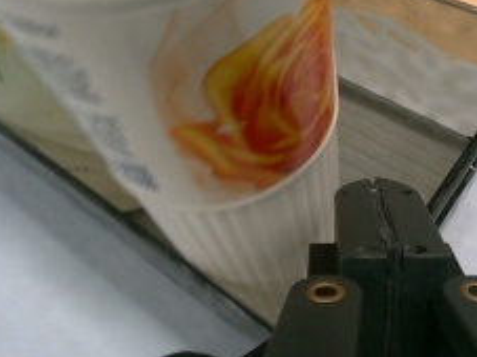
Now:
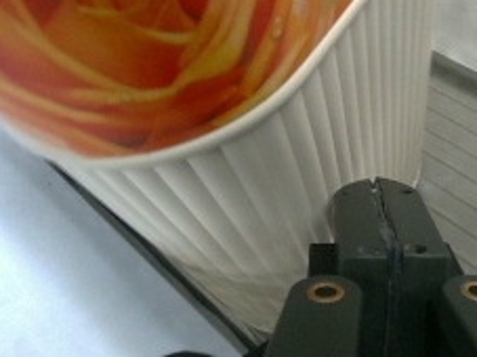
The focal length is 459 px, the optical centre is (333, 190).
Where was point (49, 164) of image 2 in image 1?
[10, 171]
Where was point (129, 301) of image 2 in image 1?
[83, 274]
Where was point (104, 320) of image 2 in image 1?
[62, 290]
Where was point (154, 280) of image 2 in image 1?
[104, 256]
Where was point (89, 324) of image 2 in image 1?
[50, 294]
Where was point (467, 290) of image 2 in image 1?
on the gripper
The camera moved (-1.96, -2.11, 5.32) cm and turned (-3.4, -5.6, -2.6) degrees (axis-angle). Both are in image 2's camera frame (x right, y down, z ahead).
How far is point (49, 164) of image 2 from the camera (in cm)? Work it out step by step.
Match in image 1: (10, 171)
Lens distortion: small
With the camera's turn undone = (10, 171) rotated by (3.4, 5.6, 2.6) degrees = (73, 133)
Parallax in y = 133 − 164 = -31 px
Pixels from centre = 133 − 190 = -57 px
Depth = (focal length × move down − pixels from centre × move ahead) / parallax = (459 × (-2.11) − (-57) × 5.32) / (-31) = (-968.49 − (-303.24)) / (-31) = -665.25 / (-31) = 21.5 cm
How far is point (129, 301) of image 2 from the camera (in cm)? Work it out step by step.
Match in image 1: (83, 274)
Lens distortion: small
With the camera's turn undone = (83, 274) rotated by (3.4, 5.6, 2.6) degrees = (137, 233)
Parallax in y = 233 − 301 = -68 px
Pixels from centre = 233 − 190 = 43 px
Depth = (focal length × move down − pixels from centre × move ahead) / parallax = (459 × (-2.11) − 43 × 5.32) / (-68) = (-968.49 − 228.76) / (-68) = -1197.25 / (-68) = 17.6 cm
